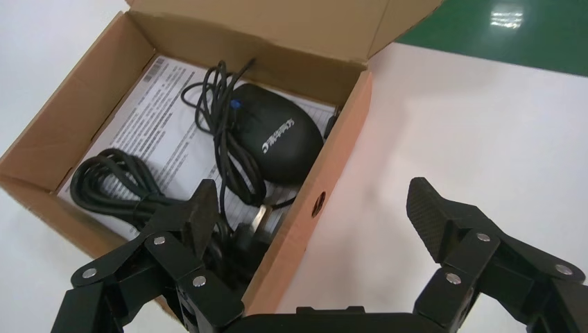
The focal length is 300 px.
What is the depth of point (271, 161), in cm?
20.6
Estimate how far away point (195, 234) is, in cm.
11.7
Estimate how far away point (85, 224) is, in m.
0.231
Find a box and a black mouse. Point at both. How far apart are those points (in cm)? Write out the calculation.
Box: pixel (311, 39), depth ≈ 21.1 cm
Black mouse: pixel (276, 132), depth ≈ 20.9 cm
Difference across the image ≈ 7.0 cm
Depth difference = 21.1 - 20.9 = 0.2 cm
Straight-line distance = √(difference across the image² + depth difference²) = √(7.0² + 0.2²) = 7.0 cm
